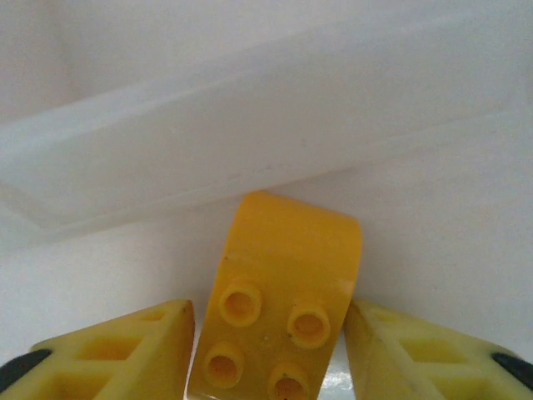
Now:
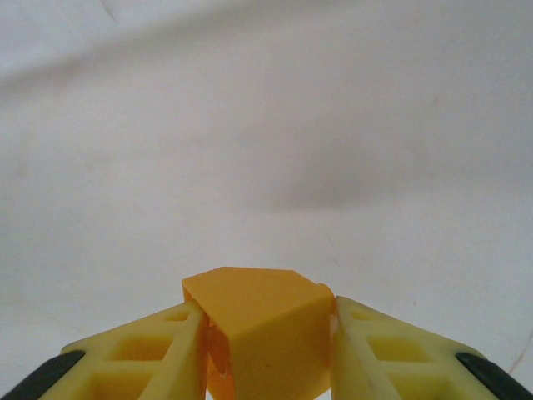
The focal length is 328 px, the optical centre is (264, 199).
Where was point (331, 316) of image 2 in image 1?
on the gripper
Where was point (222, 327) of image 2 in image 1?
moved
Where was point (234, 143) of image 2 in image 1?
hidden
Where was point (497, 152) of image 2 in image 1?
out of view
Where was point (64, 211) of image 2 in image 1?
out of view
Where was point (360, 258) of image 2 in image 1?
out of view
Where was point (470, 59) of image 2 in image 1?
out of view
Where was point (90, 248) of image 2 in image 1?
out of view
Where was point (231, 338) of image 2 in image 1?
moved
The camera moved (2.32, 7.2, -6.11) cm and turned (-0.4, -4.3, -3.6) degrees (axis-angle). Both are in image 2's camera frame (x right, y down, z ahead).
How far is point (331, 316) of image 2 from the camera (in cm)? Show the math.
Same point in image 1: it moves with the camera, so can't triangulate
Estimated depth ≈ 8.6 cm
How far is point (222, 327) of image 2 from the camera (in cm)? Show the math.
Same point in image 1: it moved, so can't triangulate
Estimated depth ≈ 7.3 cm
